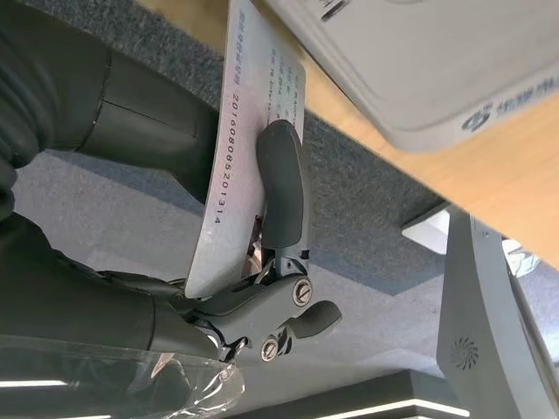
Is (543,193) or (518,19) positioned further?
(543,193)

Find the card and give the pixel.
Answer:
[242, 166]

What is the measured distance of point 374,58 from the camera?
0.117 metres

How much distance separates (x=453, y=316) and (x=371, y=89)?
4.101 ft

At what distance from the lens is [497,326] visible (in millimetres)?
1109

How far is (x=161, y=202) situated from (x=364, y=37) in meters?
1.360

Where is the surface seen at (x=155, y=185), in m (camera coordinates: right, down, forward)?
(-0.440, -0.085, 1.324)

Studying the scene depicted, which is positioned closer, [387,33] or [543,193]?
[387,33]

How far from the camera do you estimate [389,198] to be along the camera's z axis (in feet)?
4.528

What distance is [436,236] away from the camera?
148.9 centimetres

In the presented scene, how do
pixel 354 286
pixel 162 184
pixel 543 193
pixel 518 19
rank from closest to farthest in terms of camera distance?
1. pixel 518 19
2. pixel 543 193
3. pixel 162 184
4. pixel 354 286

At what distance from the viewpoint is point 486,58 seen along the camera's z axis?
11.6 cm

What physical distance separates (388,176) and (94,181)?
1.016 meters

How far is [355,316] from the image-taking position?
88.04 inches

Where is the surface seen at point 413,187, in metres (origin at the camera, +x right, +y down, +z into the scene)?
(0.474, -0.079, 1.336)

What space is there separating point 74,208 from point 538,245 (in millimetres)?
1507

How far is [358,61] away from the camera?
11.8 centimetres

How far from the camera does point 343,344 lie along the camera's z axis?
2631 mm
